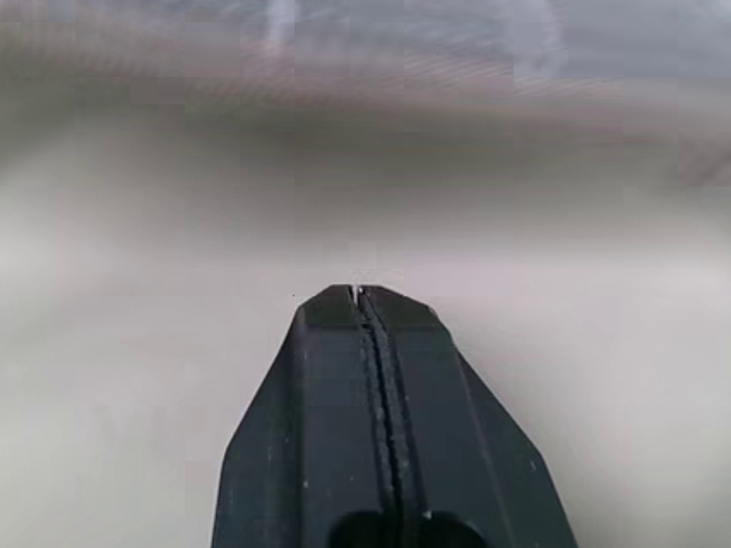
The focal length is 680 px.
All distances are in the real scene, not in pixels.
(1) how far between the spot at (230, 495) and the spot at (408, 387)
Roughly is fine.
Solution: The spot at (230, 495) and the spot at (408, 387) sit about 2 cm from each other.
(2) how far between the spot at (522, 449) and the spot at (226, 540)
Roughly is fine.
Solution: The spot at (522, 449) and the spot at (226, 540) sit about 3 cm from each other.
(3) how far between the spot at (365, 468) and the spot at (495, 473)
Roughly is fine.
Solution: The spot at (365, 468) and the spot at (495, 473) sit about 1 cm from each other.
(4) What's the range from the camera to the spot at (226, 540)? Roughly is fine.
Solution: The camera's distance to the spot at (226, 540) comes out to 6 cm.
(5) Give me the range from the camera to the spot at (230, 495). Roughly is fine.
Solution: The camera depth at the spot at (230, 495) is 6 cm.
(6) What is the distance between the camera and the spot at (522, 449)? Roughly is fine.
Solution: The camera's distance to the spot at (522, 449) comes out to 7 cm.
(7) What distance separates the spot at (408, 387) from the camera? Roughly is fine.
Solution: The distance between the lens and the spot at (408, 387) is 7 cm.
